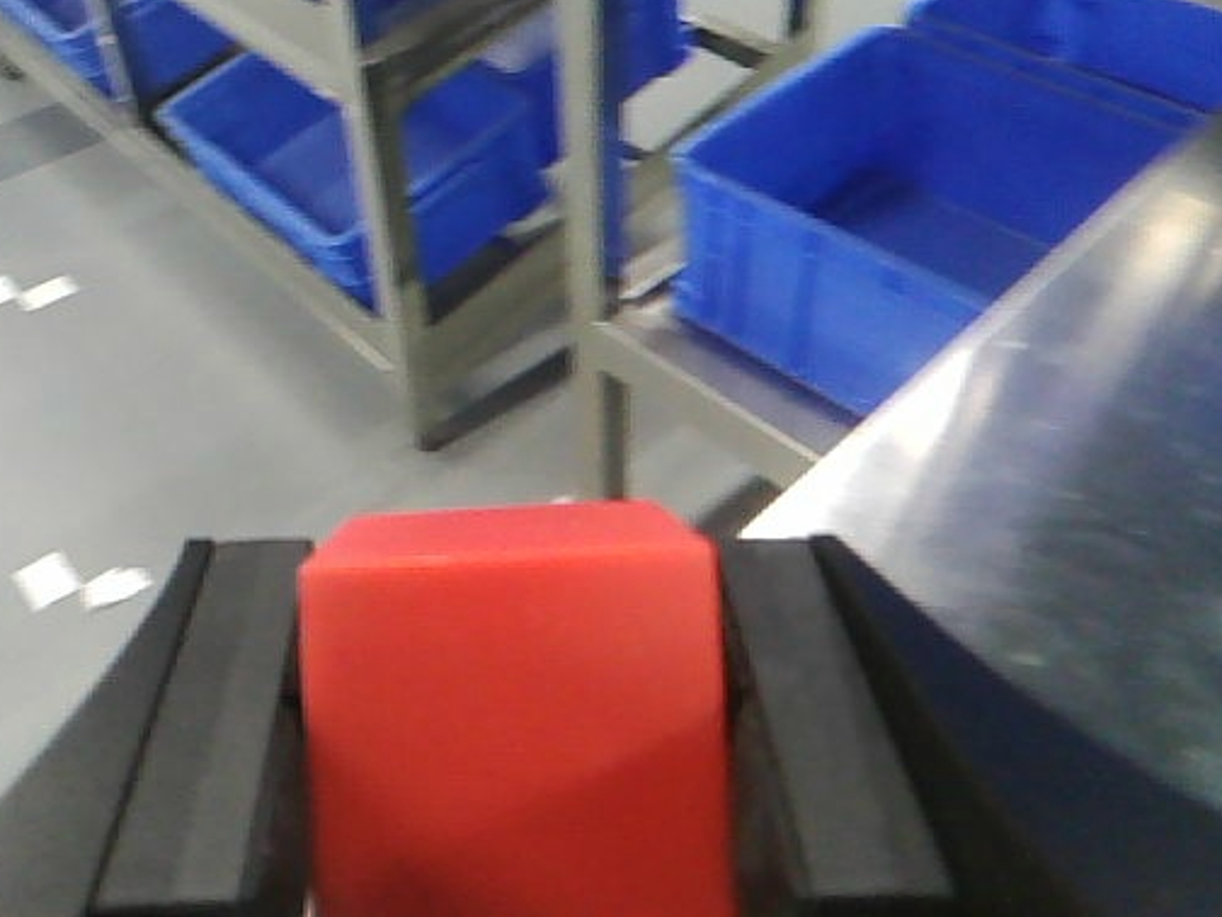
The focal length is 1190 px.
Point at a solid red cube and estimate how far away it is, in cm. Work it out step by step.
Pixel: (515, 663)
Endpoints: (309, 725), (723, 706)
Apparent span = √((723 - 309)² + (725 - 706)²) = 414 px
Physical span ≈ 3.3 cm
Depth = focal length × physical span / apparent span = 1190 × 3.3 / 414 = 9.5 cm
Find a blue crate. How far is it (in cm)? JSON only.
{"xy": [864, 202], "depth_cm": 115.0}
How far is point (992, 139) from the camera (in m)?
1.080
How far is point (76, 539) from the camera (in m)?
1.397
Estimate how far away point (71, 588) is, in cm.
134.2
